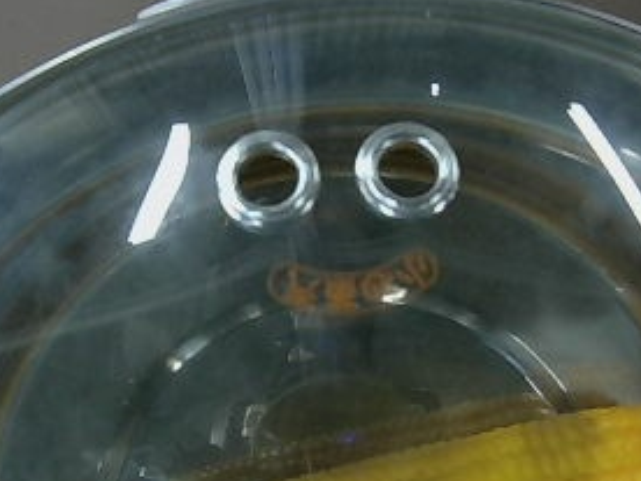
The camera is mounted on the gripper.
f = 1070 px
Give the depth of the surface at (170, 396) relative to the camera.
28.0 centimetres
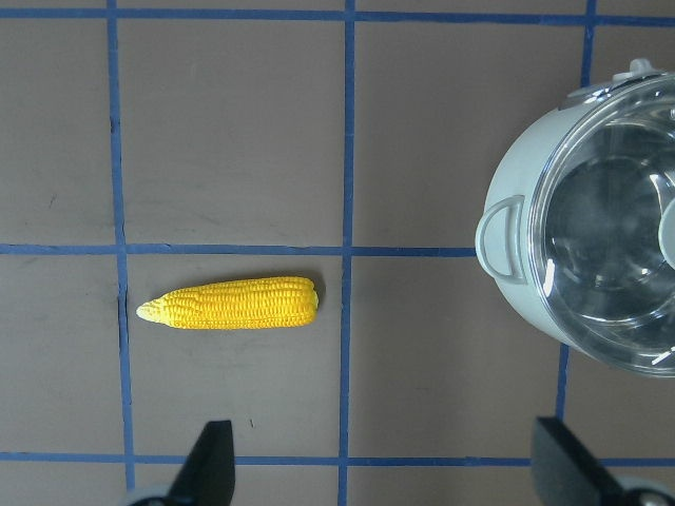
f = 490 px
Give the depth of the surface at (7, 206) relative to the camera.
51.2 centimetres
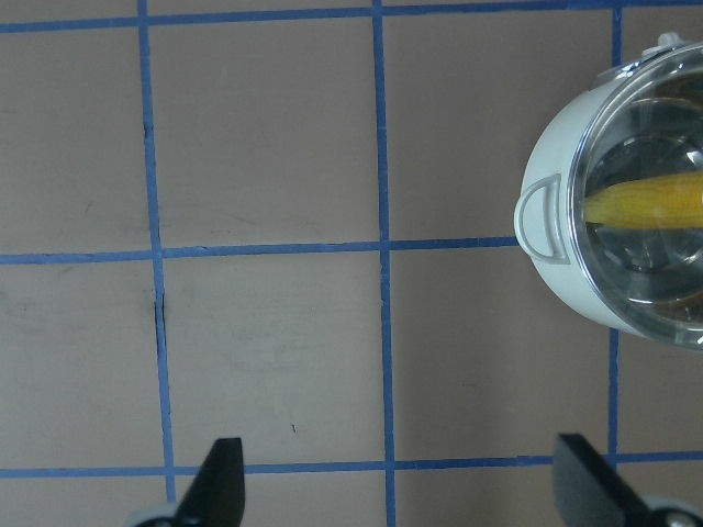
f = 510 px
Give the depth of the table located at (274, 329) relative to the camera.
54.1 centimetres
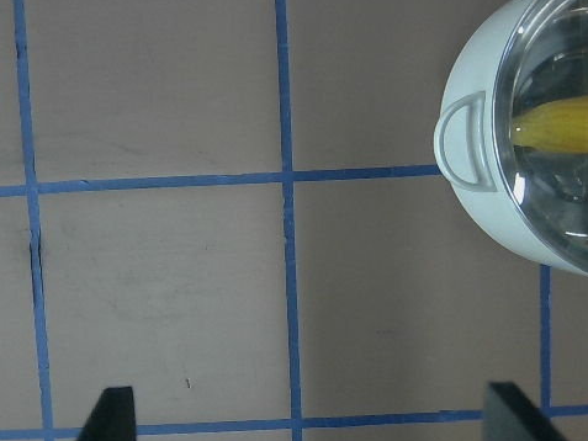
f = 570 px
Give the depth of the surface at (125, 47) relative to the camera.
51.1 centimetres
